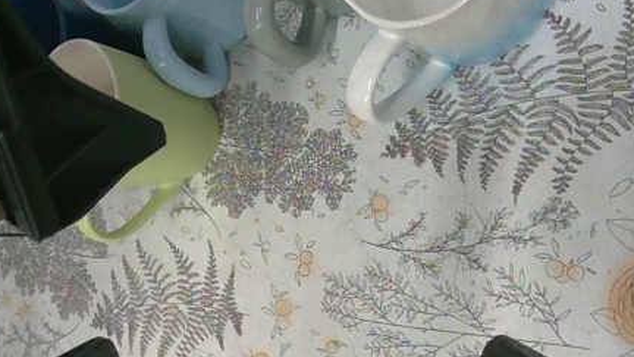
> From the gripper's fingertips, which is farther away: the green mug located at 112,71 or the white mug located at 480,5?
The green mug
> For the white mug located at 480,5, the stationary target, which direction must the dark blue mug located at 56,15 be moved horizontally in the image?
Right
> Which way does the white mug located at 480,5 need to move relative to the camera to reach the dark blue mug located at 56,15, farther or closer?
Farther
